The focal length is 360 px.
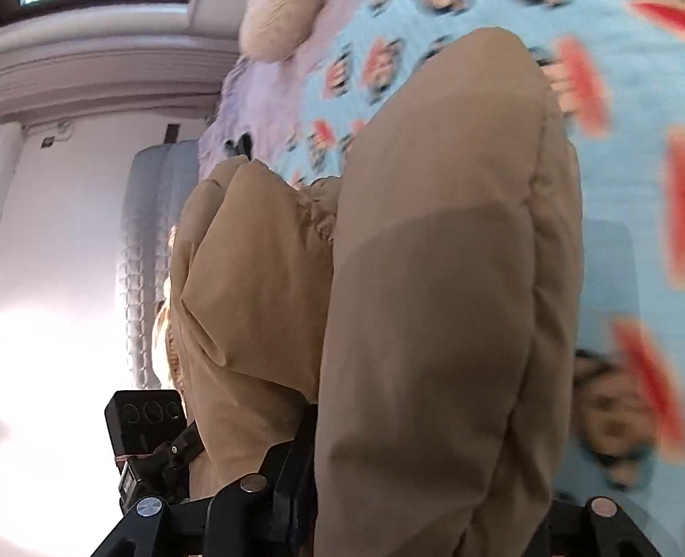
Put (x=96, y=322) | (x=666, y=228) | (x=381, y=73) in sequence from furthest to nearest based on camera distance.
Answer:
1. (x=96, y=322)
2. (x=381, y=73)
3. (x=666, y=228)

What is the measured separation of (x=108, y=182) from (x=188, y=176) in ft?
2.079

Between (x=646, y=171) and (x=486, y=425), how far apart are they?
15.6cm

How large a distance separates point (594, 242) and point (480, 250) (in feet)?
0.443

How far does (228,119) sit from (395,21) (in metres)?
1.216

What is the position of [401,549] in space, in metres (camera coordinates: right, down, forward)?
(0.011, 0.052, 0.053)

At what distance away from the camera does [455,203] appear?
64 mm

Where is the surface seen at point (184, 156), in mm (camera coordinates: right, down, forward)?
(-829, -660, 1663)

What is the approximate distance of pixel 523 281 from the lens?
5.8 centimetres

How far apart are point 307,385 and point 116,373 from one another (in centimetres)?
181.2

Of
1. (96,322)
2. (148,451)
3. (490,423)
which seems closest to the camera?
(490,423)

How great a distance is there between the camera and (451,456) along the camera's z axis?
0.057 m

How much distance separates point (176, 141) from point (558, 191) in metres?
2.411

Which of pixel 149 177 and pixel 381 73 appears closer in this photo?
pixel 381 73

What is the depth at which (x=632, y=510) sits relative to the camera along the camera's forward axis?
0.102 meters

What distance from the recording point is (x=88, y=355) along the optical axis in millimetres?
1428

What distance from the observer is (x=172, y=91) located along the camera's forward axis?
181.6 centimetres

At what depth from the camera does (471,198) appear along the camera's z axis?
2.47 inches

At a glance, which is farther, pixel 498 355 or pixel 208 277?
pixel 208 277

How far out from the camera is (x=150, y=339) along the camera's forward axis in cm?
135.9

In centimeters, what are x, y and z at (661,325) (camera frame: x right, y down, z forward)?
(14.3, 1.5, 11.1)

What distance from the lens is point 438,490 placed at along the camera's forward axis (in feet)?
0.185

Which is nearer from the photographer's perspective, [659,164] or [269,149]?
[659,164]
